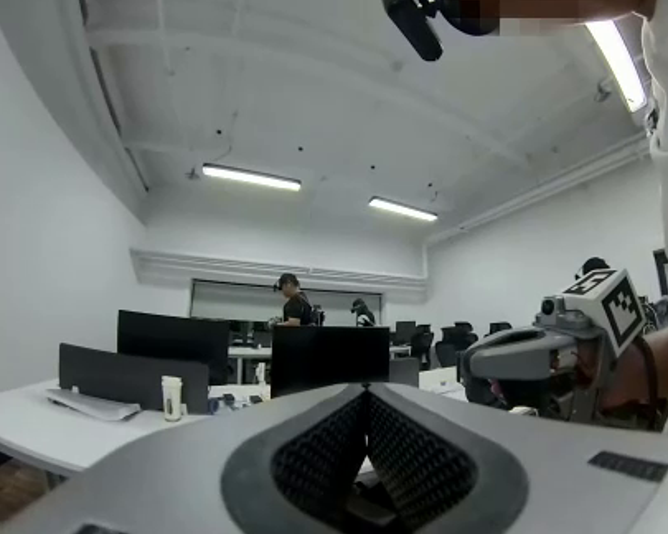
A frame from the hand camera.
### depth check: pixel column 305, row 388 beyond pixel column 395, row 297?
Nope.

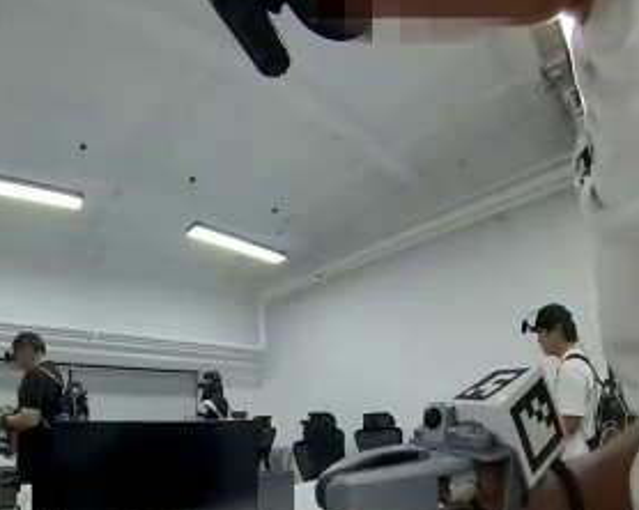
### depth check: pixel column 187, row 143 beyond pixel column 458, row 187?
Nope.

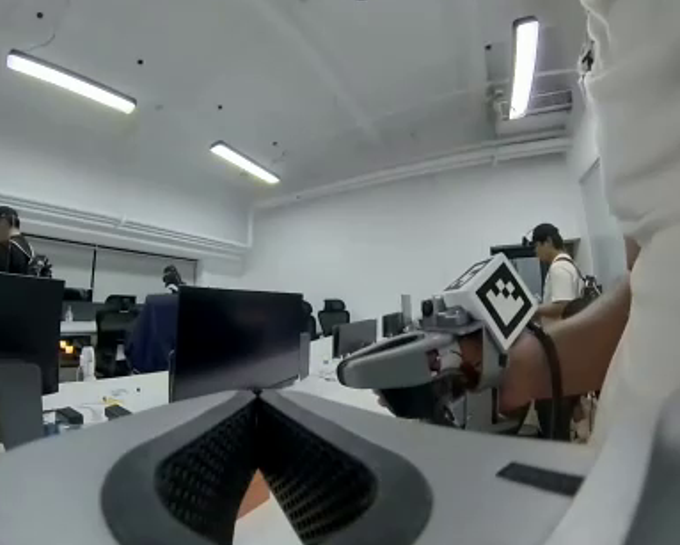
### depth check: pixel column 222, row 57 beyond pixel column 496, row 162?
Nope.

